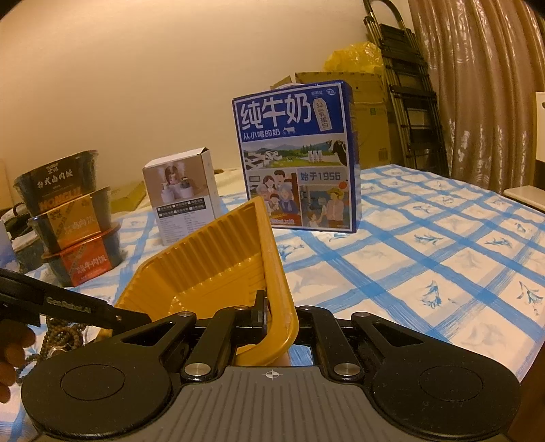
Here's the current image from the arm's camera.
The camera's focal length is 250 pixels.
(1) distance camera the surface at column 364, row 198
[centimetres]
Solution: 63.7 centimetres.
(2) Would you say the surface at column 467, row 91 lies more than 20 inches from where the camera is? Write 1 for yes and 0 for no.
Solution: 1
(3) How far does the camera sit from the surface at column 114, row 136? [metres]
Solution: 1.071 metres.
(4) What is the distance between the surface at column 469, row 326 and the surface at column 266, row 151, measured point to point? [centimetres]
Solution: 44.2 centimetres.
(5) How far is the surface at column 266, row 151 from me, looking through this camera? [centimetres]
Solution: 47.5 centimetres.
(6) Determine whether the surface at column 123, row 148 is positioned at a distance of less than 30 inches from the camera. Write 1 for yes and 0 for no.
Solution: 0
